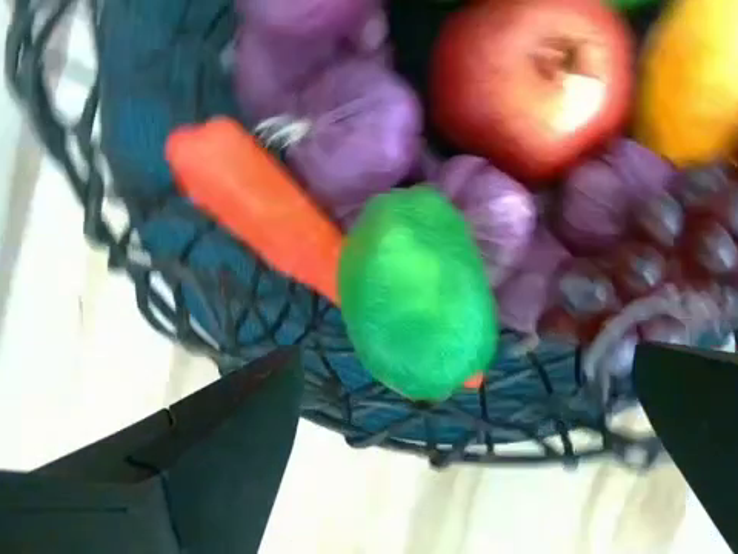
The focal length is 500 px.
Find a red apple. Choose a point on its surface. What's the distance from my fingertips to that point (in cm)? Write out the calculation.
Where the fingertips would meet: at (472, 361), depth ≈ 10.9 cm
Red apple: at (532, 56), depth ≈ 16.3 cm
Ahead = object depth - fingertip depth = 16.3 - 10.9 = 5.4 cm
Right of the fingertips ≈ 2.5 cm
Down from the fingertips ≈ -9.1 cm
Distance = sqrt(ahead^2 + right^2 + down^2) = sqrt(5.4^2 + 2.5^2 + (-9.1)^2) = 10.9 cm
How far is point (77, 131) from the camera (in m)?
0.259
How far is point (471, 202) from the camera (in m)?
0.170
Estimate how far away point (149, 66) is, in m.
0.252
